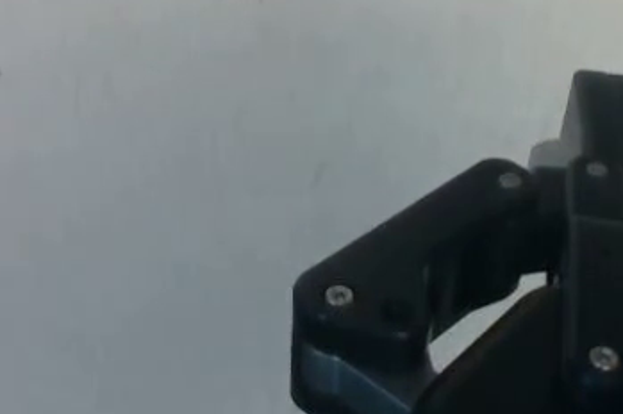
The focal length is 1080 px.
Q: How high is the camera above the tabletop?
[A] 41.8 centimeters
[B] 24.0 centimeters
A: A
